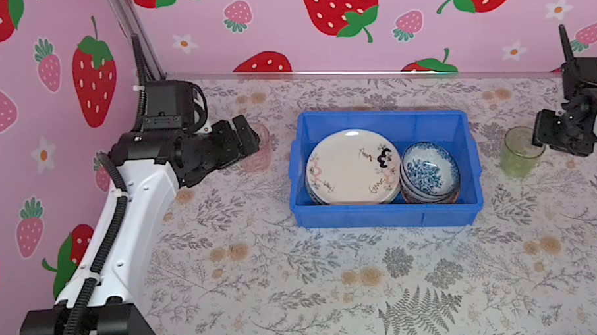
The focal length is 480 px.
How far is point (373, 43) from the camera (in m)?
1.207
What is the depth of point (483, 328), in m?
0.849
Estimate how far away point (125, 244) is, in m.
0.471
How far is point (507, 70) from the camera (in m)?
1.278
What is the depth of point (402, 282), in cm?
90.2
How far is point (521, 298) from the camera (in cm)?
88.1
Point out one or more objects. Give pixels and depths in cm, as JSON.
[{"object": "cream floral plate", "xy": [346, 167], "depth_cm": 102.2}]
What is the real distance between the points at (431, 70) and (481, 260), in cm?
53.8
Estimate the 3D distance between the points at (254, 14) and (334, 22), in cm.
19.0
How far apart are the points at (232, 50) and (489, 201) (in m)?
0.719
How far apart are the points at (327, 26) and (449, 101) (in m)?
0.352
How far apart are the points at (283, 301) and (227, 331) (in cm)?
10.7
